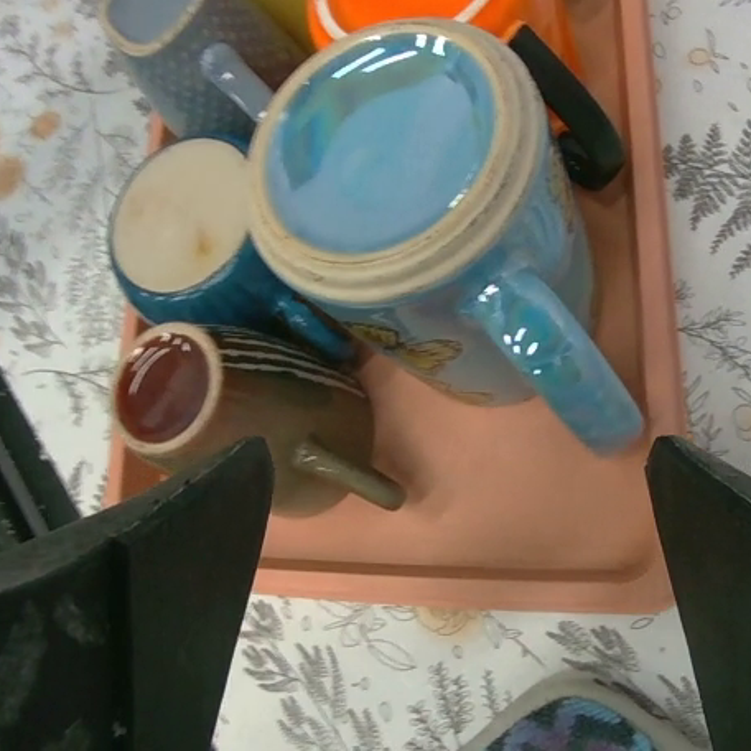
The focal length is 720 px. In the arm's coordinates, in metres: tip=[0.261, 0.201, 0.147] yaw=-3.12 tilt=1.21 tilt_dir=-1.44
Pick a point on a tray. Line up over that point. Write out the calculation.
Tray: pixel (521, 532)
Spot straight below the gripper: (555, 513)
Error right in the picture ~ -0.013 m
Error up in the picture ~ -0.006 m
Picture right, in the arm's axes = (cos(yaw), sin(yaw)) = (cos(-3.12), sin(-3.12)) = (-1.000, -0.022)
Picture up, in the arm's axes = (-sin(yaw), cos(yaw)) = (0.022, -1.000)
Move = error right * picture right + error up * picture up = -0.013 * (-1.000, -0.022) + (-0.006) * (0.022, -1.000) = (0.013, 0.006) m
Target = tip + move = (0.261, 0.201) + (0.013, 0.006) = (0.274, 0.207) m
Distance to move = sqrt(0.013**2 + 0.006**2) = 0.014 m
Lined up before moving (within 0.02 m)? 0.014 < 0.02, so yes
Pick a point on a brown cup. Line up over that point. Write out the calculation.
Brown cup: pixel (216, 384)
Spot straight below the gripper: (555, 513)
Error right in the picture ~ -0.085 m
Error up in the picture ~ 0.031 m
Picture right, in the arm's axes = (cos(yaw), sin(yaw)) = (cos(-3.12), sin(-3.12)) = (-1.000, -0.022)
Picture up, in the arm's axes = (-sin(yaw), cos(yaw)) = (0.022, -1.000)
Move = error right * picture right + error up * picture up = -0.085 * (-1.000, -0.022) + 0.031 * (0.022, -1.000) = (0.086, -0.029) m
Target = tip + move = (0.261, 0.201) + (0.086, -0.029) = (0.347, 0.172) m
Distance to move = sqrt(0.086**2 + (-0.029)**2) = 0.091 m
Lined up before moving (within 0.02 m)? 0.091 >= 0.02, so no
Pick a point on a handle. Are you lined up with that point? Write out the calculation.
Handle: pixel (531, 326)
Spot straight below the gripper: (555, 513)
Error right in the picture ~ 0.013 m (measured parallel to the ground, though from here the point appears left of the landing spot)
Error up in the picture ~ 0.035 m
Picture right, in the arm's axes = (cos(yaw), sin(yaw)) = (cos(-3.12), sin(-3.12)) = (-1.000, -0.022)
Picture up, in the arm's axes = (-sin(yaw), cos(yaw)) = (0.022, -1.000)
Move = error right * picture right + error up * picture up = 0.013 * (-1.000, -0.022) + 0.035 * (0.022, -1.000) = (-0.012, -0.035) m
Target = tip + move = (0.261, 0.201) + (-0.012, -0.035) = (0.249, 0.166) m
Distance to move = sqrt((-0.012)**2 + (-0.035)**2) = 0.037 m
Lined up (within 0.02 m)? 0.037 >= 0.02, so no
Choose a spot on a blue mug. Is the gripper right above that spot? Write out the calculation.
Blue mug: pixel (191, 272)
Spot straight below the gripper: (555, 513)
Error right in the picture ~ -0.116 m
Error up in the picture ~ 0.082 m
Picture right, in the arm's axes = (cos(yaw), sin(yaw)) = (cos(-3.12), sin(-3.12)) = (-1.000, -0.022)
Picture up, in the arm's axes = (-sin(yaw), cos(yaw)) = (0.022, -1.000)
Move = error right * picture right + error up * picture up = -0.116 * (-1.000, -0.022) + 0.082 * (0.022, -1.000) = (0.118, -0.079) m
Target = tip + move = (0.261, 0.201) + (0.118, -0.079) = (0.379, 0.122) m
Distance to move = sqrt(0.118**2 + (-0.079)**2) = 0.142 m
Lined up (within 0.02 m)? 0.142 >= 0.02, so no
